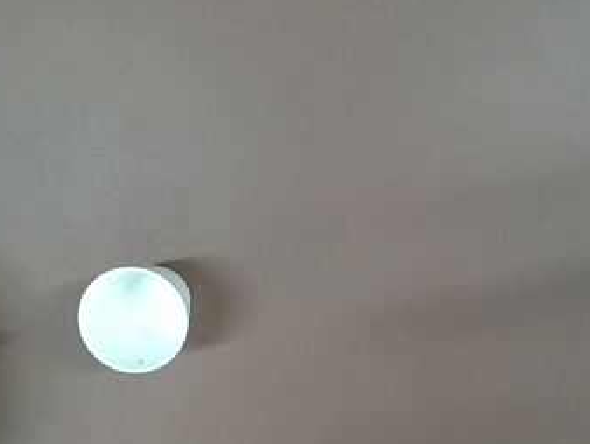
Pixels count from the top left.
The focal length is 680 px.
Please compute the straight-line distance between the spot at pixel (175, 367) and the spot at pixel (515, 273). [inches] Approximately 11.6in.
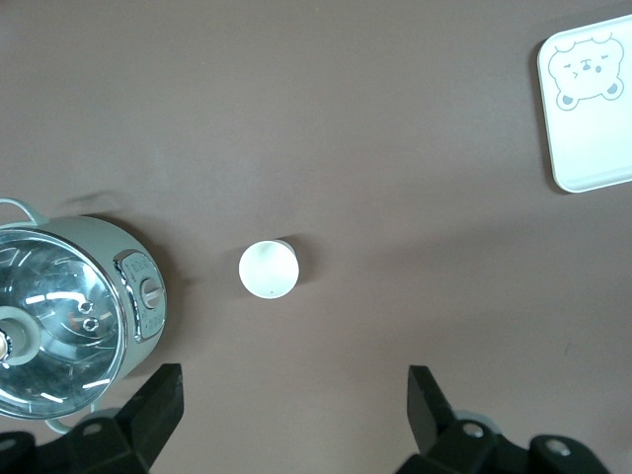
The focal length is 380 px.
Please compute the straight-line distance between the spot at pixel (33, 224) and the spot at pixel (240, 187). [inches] Approximately 10.3in.
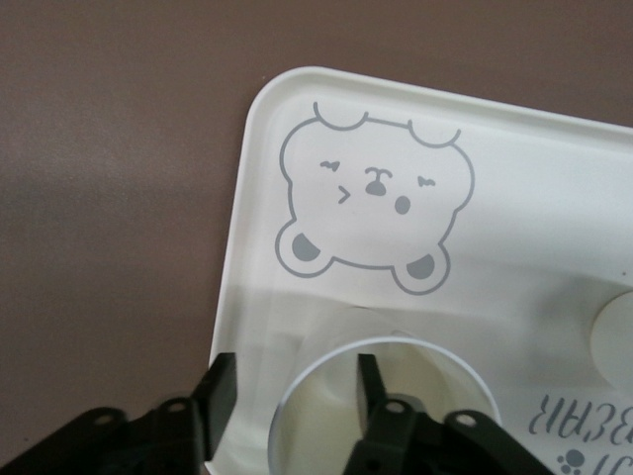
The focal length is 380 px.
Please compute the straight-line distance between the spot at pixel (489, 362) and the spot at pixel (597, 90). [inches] Approximately 6.3in.
